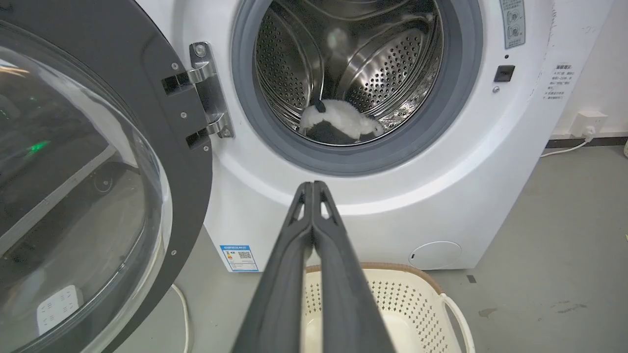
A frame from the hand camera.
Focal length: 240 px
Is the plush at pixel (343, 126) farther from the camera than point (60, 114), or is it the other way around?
The plush at pixel (343, 126).
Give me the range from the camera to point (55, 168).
About 20.9 cm.
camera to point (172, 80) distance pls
About 28.7 cm.
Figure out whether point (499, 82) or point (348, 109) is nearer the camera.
Point (499, 82).
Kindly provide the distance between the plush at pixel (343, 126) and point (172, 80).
About 34.3 cm.
